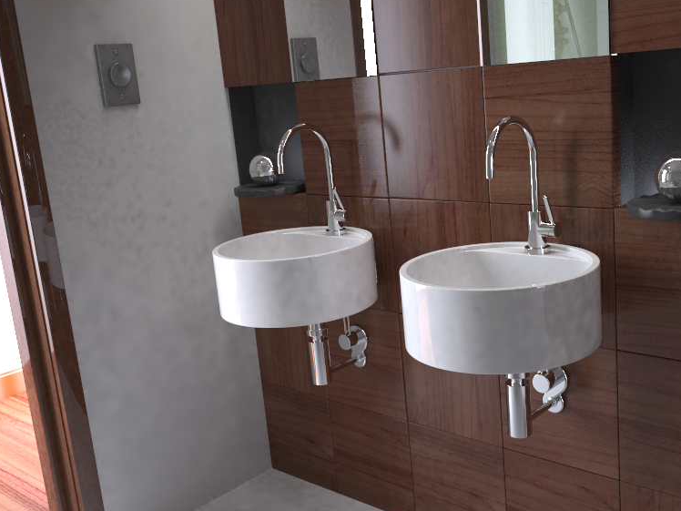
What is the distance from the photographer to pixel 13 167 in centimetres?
209

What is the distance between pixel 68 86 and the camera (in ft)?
7.02

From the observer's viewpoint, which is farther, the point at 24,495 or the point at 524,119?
the point at 24,495

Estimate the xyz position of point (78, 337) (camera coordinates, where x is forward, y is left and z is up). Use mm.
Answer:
(2219, 703, -221)

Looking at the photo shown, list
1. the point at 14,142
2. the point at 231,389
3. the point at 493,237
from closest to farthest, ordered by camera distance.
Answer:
1. the point at 493,237
2. the point at 14,142
3. the point at 231,389

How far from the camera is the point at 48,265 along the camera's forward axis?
84.3 inches

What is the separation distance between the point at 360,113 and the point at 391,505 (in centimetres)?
115

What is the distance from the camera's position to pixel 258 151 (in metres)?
2.61

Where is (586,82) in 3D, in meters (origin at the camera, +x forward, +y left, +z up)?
(1.67, -0.52, 0.36)

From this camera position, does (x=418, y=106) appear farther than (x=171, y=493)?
No

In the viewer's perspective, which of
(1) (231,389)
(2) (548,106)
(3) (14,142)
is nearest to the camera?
(2) (548,106)

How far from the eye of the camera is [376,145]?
2.12m

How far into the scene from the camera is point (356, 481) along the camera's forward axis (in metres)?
2.47

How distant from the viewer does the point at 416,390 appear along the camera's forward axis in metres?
2.21

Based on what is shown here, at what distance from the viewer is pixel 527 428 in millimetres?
1767

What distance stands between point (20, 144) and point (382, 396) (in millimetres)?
1167

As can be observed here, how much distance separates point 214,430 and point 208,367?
0.68 ft

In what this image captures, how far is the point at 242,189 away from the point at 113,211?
38 cm

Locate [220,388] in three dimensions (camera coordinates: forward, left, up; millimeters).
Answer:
(2580, 377, -420)

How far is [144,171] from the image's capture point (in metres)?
2.32

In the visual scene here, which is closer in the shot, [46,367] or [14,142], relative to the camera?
[14,142]

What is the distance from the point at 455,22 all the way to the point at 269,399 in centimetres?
141

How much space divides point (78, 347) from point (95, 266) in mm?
222
